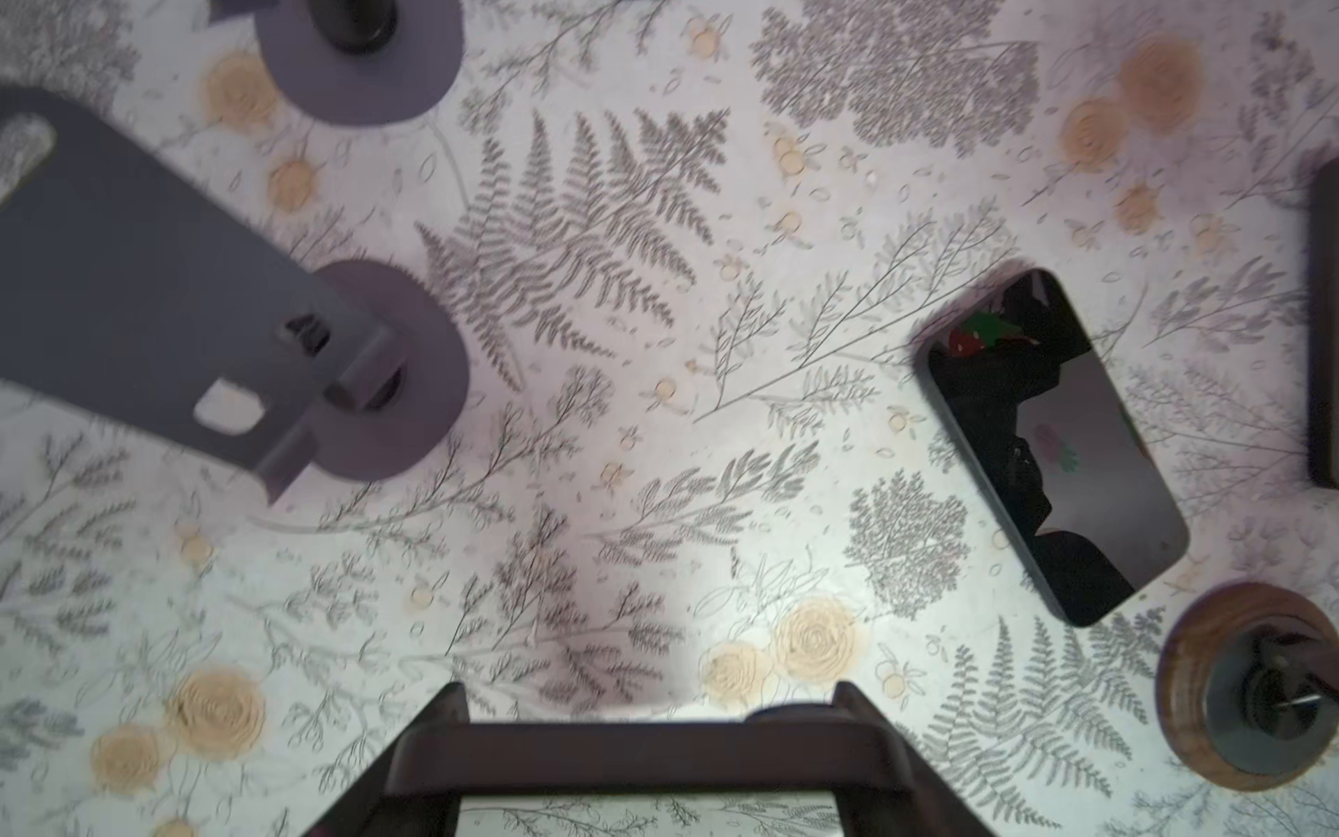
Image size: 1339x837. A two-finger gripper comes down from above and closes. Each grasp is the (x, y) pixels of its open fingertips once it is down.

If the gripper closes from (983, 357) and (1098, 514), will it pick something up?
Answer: No

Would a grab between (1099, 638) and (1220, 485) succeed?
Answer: No

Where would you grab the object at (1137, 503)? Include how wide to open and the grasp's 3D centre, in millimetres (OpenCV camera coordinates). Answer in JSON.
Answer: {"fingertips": [[971, 508], [1126, 393]], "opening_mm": 90, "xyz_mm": [186, 5, 218]}

